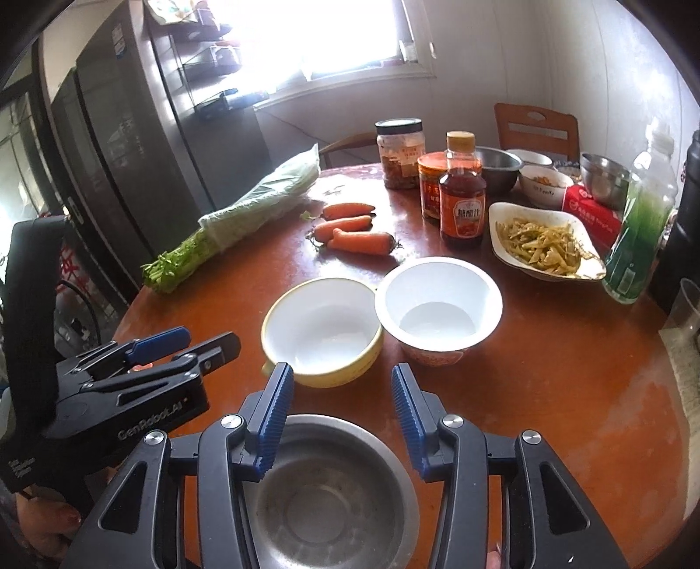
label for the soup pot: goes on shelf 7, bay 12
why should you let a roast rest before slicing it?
it helps the meat hold on to its juices when you cut it.
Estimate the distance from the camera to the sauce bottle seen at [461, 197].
~11.3in.
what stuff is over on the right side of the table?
a green bottle, a dish of food, bowls, a red box
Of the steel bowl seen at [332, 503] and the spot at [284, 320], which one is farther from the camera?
The spot at [284, 320].
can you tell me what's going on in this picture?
robot-style grippers are held over a reddish-brown table with bowls, vegetables, bottles and jars on it, near a bright window.
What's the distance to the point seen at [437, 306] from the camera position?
~10.6in.
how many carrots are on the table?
three
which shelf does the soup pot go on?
shelf 7
